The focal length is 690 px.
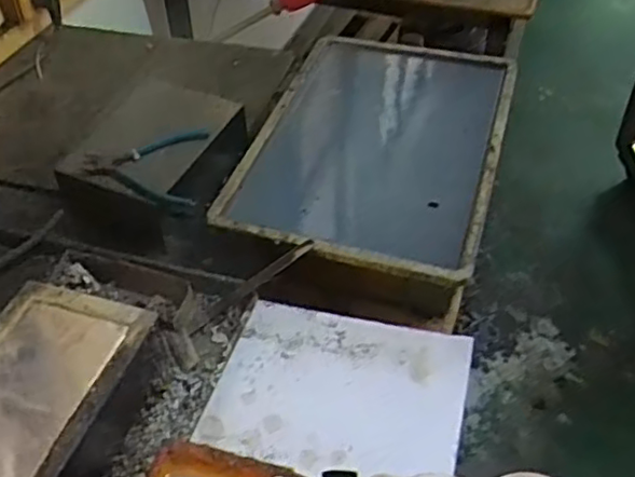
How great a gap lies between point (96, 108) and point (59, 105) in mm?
68

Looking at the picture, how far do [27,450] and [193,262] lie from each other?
337 mm

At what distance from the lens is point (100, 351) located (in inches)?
24.16

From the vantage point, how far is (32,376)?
596 mm

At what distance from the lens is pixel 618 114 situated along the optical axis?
7.130ft

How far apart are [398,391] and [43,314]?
34.4 cm

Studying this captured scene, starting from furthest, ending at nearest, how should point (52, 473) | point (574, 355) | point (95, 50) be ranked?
point (574, 355)
point (95, 50)
point (52, 473)

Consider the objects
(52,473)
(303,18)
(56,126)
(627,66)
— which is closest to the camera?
(52,473)

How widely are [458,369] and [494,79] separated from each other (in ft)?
1.469

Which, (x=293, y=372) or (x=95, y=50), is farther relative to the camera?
(x=95, y=50)

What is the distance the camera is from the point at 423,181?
85.4 cm

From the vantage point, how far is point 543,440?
165.3cm

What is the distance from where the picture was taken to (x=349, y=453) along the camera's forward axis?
2.061 ft

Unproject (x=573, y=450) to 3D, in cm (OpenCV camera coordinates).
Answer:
(62.8, 52.0, 170.2)

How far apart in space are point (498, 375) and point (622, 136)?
937mm

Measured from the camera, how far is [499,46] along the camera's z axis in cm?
137.6

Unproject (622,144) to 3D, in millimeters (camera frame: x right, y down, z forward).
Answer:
(960, -297, 2179)

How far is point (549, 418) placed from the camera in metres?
1.705

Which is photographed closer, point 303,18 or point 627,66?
point 627,66

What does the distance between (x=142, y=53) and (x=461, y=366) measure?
797 millimetres

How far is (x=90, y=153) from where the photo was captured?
844mm

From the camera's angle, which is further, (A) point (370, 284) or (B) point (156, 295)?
(A) point (370, 284)

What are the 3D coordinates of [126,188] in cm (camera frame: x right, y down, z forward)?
(-22.0, -5.8, 79.7)
